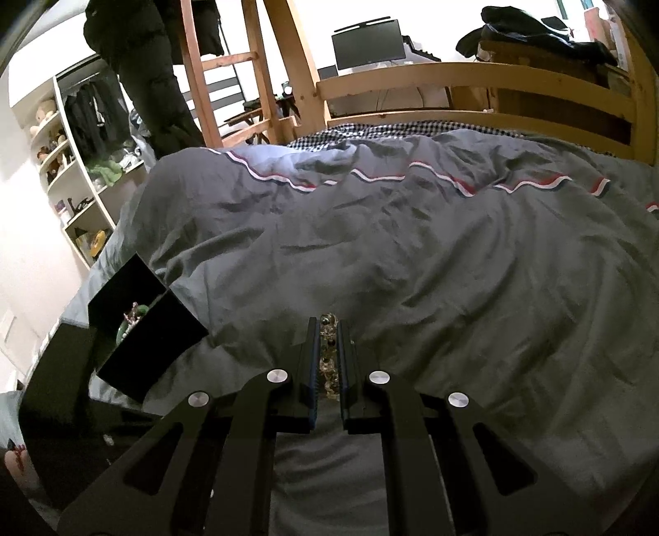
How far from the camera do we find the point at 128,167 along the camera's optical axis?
1535 millimetres

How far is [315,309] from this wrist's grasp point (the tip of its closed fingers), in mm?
56

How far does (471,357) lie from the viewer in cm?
14.6

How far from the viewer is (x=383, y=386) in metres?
0.073

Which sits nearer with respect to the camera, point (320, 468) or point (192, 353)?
point (320, 468)

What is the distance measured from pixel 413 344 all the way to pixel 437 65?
0.676 m

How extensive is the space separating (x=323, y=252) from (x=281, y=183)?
0.217m

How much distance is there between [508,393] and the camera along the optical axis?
113mm

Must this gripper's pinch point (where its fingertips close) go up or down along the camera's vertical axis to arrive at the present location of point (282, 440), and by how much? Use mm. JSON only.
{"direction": "down", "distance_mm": 82}

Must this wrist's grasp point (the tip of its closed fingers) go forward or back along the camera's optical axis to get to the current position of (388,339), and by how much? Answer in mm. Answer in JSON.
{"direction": "forward", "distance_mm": 41}

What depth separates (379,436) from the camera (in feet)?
0.440

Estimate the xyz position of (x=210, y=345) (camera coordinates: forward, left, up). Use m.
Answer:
(0.202, 0.106, -0.071)

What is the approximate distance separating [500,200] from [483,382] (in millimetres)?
207

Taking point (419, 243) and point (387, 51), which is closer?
point (419, 243)

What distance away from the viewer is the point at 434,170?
0.915ft

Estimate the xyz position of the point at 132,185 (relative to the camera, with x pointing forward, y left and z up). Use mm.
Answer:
(1855, 1939, 795)

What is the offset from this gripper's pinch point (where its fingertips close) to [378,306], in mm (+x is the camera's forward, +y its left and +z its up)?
(55, -35, 7)

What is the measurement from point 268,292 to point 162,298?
0.323 feet

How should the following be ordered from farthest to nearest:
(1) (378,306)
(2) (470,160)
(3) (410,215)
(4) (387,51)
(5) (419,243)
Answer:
(4) (387,51)
(2) (470,160)
(3) (410,215)
(5) (419,243)
(1) (378,306)

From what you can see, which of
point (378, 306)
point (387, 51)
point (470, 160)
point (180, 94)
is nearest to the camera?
point (378, 306)

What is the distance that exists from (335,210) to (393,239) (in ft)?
0.305

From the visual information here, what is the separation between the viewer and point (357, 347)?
0.097 meters

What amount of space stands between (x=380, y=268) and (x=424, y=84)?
61.7 centimetres

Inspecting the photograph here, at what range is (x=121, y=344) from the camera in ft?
0.518

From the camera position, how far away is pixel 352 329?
0.177 m

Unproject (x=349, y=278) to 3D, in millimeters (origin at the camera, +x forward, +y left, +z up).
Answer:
(194, -15, -9)

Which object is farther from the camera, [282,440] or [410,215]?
[410,215]
